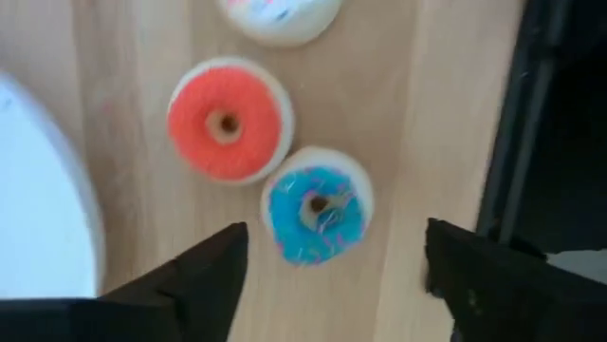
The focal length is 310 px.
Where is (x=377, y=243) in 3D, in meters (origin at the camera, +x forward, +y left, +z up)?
(0.166, -0.038, -0.037)

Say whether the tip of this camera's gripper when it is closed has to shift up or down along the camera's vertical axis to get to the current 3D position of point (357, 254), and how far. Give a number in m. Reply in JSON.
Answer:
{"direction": "down", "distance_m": 0.024}

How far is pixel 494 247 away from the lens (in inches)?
3.14

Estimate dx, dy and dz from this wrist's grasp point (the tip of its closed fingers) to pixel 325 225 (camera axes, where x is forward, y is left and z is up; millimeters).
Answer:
(26, 1, -4)

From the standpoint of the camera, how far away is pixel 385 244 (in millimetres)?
166

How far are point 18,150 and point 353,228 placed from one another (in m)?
0.144

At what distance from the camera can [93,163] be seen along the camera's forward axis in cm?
14.7

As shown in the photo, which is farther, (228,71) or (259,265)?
(259,265)

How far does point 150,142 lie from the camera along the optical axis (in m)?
0.146

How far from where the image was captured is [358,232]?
13.3 cm

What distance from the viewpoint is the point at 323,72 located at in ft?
0.475

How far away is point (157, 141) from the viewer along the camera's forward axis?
0.146 meters

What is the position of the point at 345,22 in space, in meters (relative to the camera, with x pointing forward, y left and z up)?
(0.141, -0.018, 0.070)

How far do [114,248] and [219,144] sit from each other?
8.5 cm

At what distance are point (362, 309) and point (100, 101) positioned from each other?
0.565 feet

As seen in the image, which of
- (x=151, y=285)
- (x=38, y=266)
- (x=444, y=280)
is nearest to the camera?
(x=151, y=285)

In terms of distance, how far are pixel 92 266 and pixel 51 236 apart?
2.2 centimetres

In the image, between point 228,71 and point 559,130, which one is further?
point 559,130

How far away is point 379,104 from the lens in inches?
5.91

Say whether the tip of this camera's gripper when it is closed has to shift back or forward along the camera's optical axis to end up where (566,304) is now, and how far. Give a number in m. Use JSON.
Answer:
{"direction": "back", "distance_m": 0.055}

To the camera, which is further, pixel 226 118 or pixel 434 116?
pixel 434 116

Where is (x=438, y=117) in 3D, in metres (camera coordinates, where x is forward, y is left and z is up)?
(0.152, -0.066, 0.028)

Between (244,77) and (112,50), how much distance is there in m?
0.069

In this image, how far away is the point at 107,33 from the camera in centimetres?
13.5

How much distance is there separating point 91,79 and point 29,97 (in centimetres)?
2.6

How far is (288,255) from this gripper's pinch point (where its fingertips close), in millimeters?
31

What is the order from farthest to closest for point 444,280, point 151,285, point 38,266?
point 38,266 → point 444,280 → point 151,285
